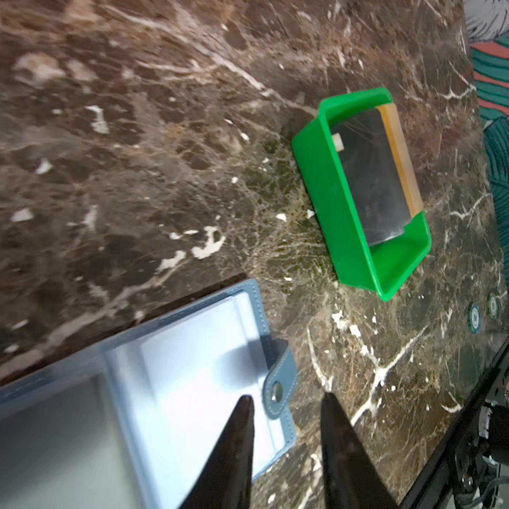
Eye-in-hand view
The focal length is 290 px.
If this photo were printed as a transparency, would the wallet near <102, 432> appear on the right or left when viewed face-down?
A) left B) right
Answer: B) right
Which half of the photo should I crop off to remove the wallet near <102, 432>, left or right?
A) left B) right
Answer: A) left
